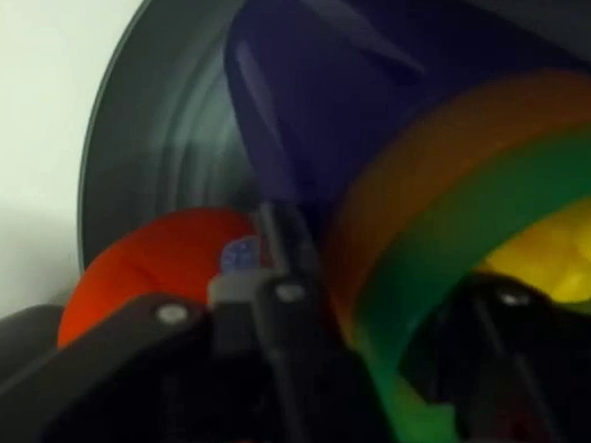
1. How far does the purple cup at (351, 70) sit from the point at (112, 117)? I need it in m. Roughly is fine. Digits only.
0.13
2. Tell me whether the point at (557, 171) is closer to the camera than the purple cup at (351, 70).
Yes
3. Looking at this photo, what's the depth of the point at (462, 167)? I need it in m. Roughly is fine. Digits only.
0.14
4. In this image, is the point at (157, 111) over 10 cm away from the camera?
Yes
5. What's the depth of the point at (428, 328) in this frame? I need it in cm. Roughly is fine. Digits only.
12
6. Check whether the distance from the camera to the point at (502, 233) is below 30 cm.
Yes
